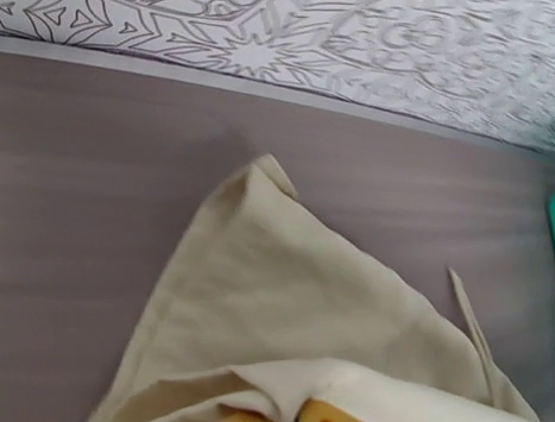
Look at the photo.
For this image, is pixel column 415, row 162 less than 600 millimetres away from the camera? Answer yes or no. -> yes
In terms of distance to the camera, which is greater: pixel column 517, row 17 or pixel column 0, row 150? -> pixel column 517, row 17
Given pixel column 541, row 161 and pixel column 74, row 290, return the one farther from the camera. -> pixel column 541, row 161
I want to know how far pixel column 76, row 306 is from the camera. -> 217 millimetres
